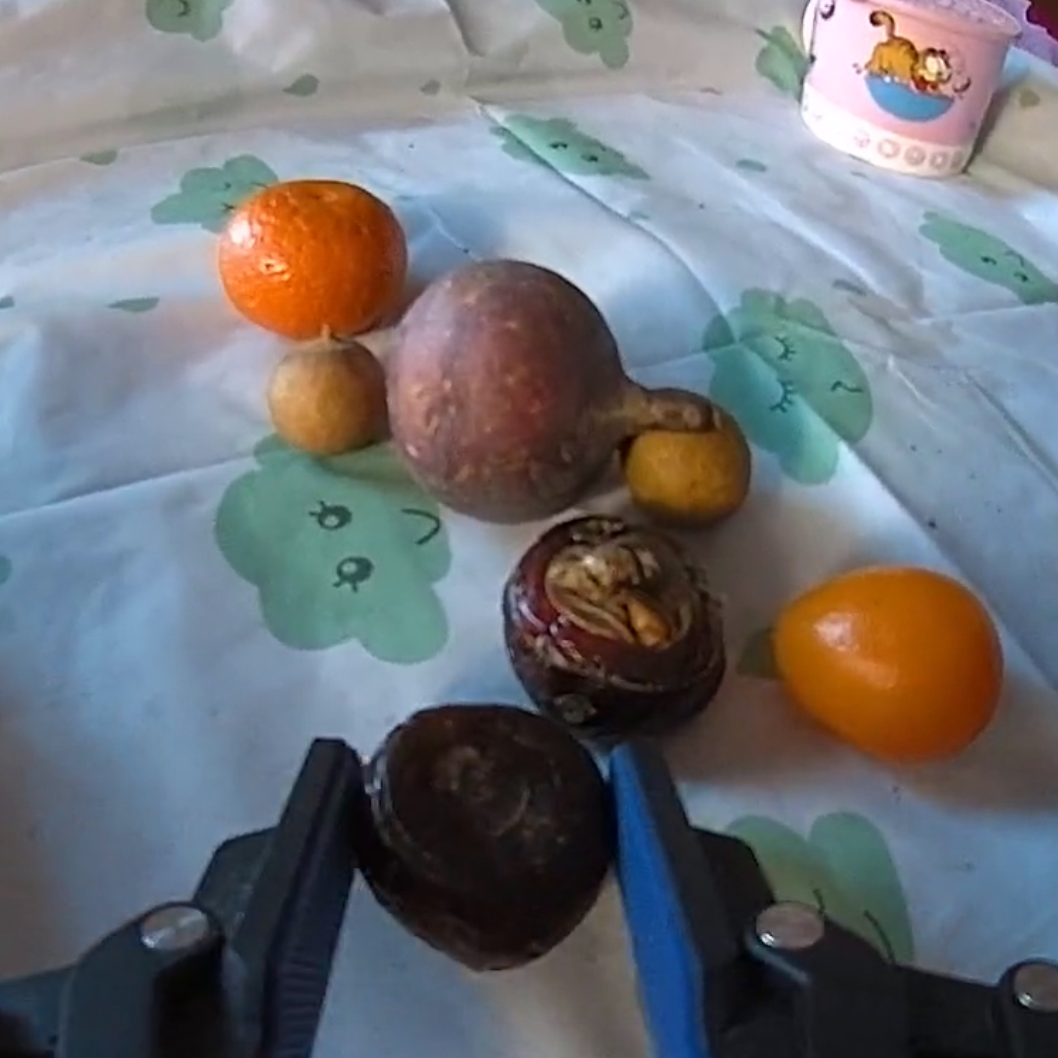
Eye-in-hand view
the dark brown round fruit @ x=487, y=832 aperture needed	3.3 centimeters
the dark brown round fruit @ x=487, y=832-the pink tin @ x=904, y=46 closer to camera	the dark brown round fruit
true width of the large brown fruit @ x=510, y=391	4.4 centimeters
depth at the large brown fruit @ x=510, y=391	14.0 centimeters
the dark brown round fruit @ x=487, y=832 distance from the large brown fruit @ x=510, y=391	7.1 centimeters
